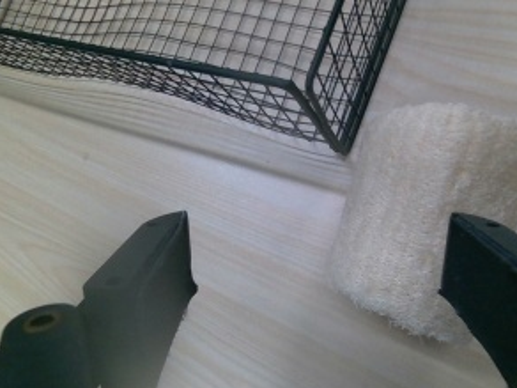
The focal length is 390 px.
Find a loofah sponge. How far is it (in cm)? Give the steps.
Location: (448, 160)
Edges: (388, 316), (468, 106)
Size in pixels = √((468 − 388)² + (316 − 106)²) = 225 px
Real size ≈ 7.5 cm
Distance from the camera = focal length × real size ÷ size in pixels = 390 × 7.5 ÷ 225 = 13.0 cm
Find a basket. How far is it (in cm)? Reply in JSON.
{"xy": [273, 61], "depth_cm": 23.2}
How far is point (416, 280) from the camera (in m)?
0.13
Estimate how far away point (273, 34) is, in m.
0.24
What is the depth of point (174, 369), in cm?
22.0
